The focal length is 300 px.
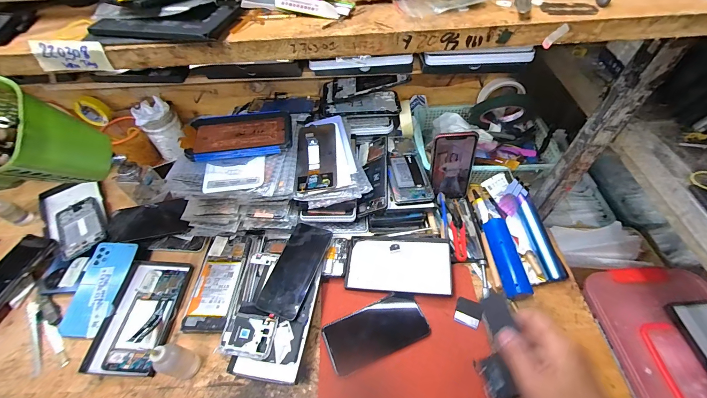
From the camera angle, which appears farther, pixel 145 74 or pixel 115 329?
pixel 145 74

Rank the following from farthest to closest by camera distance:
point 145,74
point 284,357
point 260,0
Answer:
point 145,74
point 284,357
point 260,0

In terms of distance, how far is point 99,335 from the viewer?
17.87 inches

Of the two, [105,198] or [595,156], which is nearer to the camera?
[595,156]

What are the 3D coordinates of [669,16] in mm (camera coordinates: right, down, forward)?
(243, -140, 233)

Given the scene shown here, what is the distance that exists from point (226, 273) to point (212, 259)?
0.042 m

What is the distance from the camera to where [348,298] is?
501 millimetres

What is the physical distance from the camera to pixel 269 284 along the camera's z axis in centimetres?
49.0

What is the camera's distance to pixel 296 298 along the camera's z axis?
0.470 meters

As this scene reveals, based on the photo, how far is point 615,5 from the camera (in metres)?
0.243

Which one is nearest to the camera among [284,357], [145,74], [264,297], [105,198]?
[284,357]

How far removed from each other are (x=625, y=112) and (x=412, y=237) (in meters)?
0.343

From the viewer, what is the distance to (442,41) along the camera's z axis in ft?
0.804

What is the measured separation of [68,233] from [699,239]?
938mm

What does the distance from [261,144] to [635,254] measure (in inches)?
29.58

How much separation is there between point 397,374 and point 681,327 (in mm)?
455

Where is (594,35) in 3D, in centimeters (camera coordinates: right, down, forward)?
(19.4, -13.2, 24.5)

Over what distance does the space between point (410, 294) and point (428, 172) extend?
23.1cm

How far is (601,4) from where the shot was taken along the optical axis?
0.800 feet

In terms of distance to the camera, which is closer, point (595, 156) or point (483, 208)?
point (595, 156)

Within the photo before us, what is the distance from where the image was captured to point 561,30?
0.241 m

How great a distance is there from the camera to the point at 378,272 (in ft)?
1.696

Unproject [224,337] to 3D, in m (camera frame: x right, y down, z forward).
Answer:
(-0.184, 0.197, 0.433)
